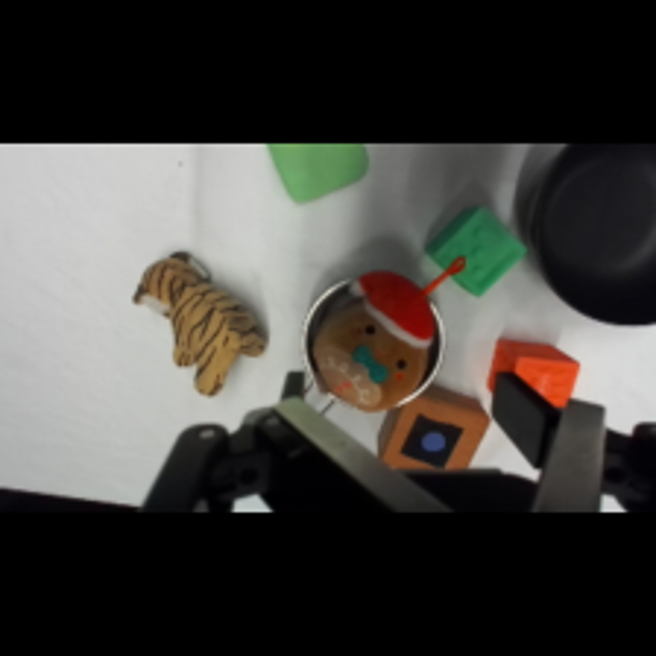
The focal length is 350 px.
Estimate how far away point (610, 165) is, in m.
0.316
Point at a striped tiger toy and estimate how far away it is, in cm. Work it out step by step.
Position in the image: (212, 329)
Opposite edges: (150, 267), (233, 362)
Span in the image = √((233 − 150)² + (362 − 267)²) = 126 px
Physical span ≈ 12.0 cm
Depth = focal length × physical span ÷ span in the image = 350 × 12.0 ÷ 126 = 33.3 cm
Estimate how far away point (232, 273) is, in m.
0.372
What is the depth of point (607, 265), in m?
0.339
